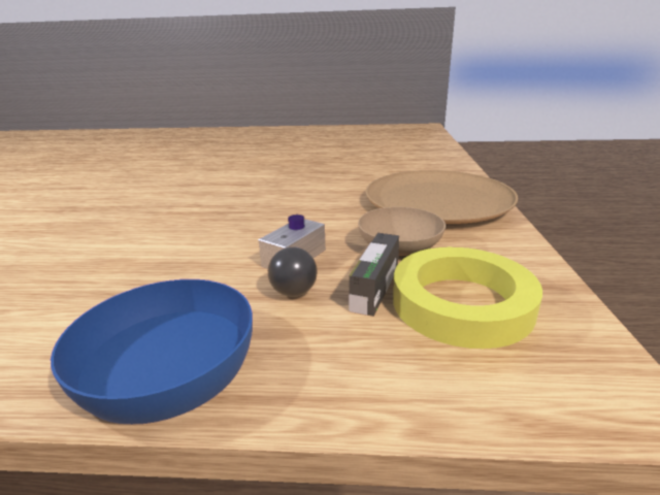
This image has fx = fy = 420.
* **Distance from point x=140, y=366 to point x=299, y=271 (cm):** 13.3 cm
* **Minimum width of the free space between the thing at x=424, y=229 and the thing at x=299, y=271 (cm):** 6.9 cm
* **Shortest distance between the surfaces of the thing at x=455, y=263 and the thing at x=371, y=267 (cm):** 0.7 cm
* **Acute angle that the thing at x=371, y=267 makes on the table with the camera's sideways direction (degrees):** 69°
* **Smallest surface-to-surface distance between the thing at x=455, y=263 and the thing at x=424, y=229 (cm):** 1.2 cm
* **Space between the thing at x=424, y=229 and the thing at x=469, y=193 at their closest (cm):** 0.7 cm
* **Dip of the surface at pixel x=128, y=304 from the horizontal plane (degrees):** 78°
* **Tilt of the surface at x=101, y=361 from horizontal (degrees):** 0°
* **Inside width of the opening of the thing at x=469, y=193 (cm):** 18.5 cm
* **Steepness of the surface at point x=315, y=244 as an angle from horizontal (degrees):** 90°
